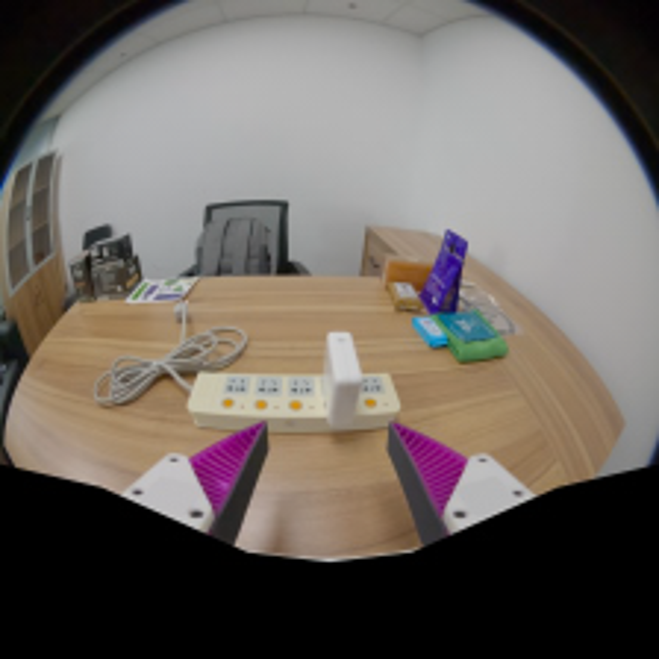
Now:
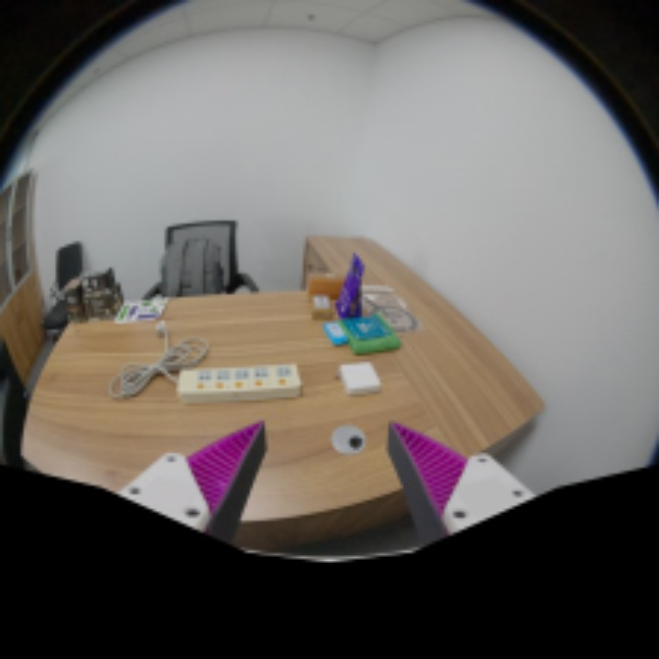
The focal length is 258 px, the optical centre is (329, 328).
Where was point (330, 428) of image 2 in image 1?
hidden
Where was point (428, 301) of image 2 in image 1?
[515, 302]
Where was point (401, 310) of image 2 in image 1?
[493, 309]
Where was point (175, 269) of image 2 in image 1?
[212, 250]
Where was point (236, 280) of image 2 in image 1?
[287, 268]
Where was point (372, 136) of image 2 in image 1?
[432, 124]
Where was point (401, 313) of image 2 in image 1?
[494, 312]
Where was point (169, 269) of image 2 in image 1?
[206, 250]
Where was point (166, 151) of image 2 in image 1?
[206, 130]
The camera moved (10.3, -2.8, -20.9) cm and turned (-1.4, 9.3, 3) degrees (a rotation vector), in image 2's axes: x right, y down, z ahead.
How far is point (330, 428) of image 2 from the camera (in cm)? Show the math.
In image 1: hidden, so can't triangulate
Depth ~ 48.2 cm
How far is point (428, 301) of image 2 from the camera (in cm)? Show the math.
In image 1: (515, 302)
Lens distortion: too large to triangulate
Depth ~ 102.1 cm
